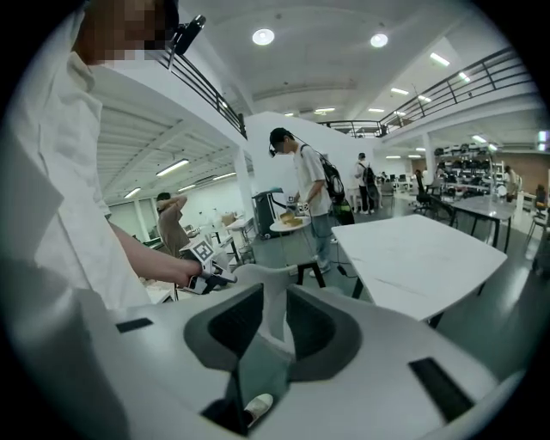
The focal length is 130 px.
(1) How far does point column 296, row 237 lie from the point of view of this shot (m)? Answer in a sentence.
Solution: It's roughly 2.71 m from the lens.
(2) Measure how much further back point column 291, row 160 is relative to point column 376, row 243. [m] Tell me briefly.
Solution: 3.15 m.
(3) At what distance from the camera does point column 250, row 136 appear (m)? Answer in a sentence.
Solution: Point column 250, row 136 sits about 3.63 m away.
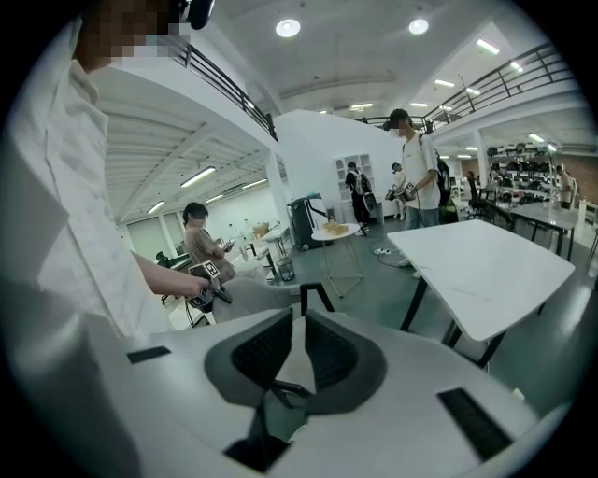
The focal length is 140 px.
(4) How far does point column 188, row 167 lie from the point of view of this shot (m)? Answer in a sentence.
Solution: It's roughly 2.53 m from the lens.
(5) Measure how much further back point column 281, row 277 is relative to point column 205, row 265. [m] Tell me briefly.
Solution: 1.60 m.
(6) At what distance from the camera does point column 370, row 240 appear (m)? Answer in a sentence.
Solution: Point column 370, row 240 sits about 2.59 m away.
